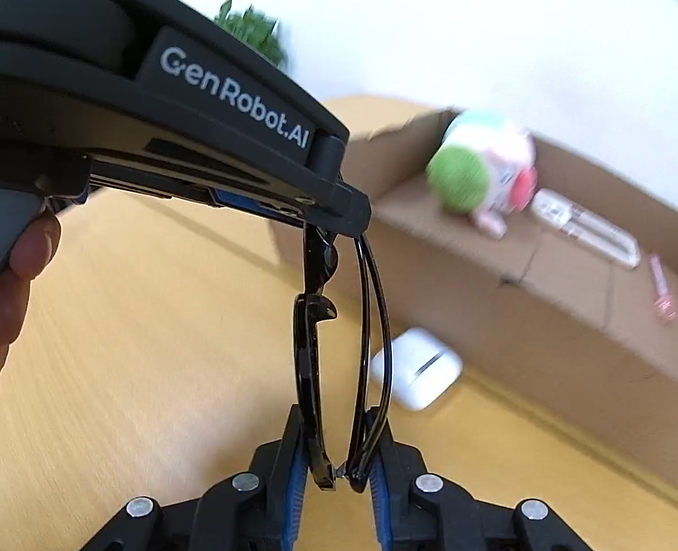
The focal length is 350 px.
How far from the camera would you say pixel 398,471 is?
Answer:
7.8 centimeters
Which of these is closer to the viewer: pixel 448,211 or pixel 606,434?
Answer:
pixel 606,434
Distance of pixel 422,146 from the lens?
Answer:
39.8 centimeters
